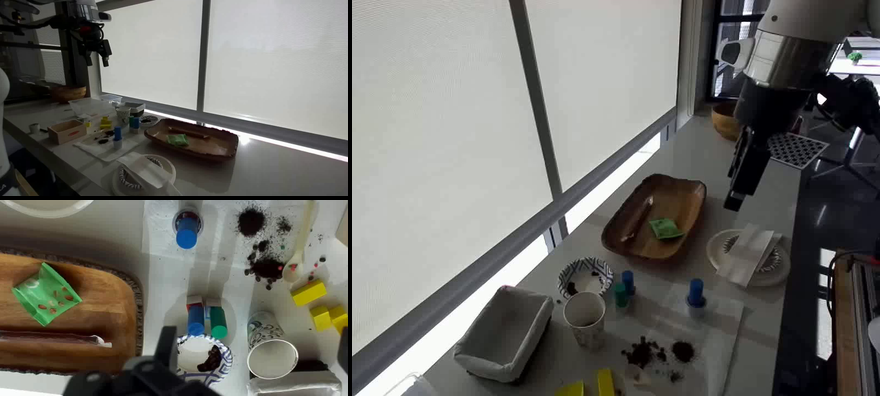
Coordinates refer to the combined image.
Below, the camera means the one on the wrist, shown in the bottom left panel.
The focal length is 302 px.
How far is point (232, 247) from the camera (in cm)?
53.3
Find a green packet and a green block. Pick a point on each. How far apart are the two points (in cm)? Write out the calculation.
Green packet: pixel (45, 294), depth ≈ 53.7 cm
Green block: pixel (219, 322), depth ≈ 52.0 cm
Difference in the image plane ≈ 31.2 cm
Depth difference = 53.7 - 52.0 = 1.7 cm
Total distance = sqrt(difference in the image plane^2 + depth difference^2) = sqrt(31.2^2 + 1.7^2) = 31.2 cm
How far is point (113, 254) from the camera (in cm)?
54.1
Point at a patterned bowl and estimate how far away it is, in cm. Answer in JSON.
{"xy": [225, 363], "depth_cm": 63.1}
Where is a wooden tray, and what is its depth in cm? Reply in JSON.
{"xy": [107, 307], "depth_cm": 57.8}
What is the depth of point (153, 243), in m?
0.528
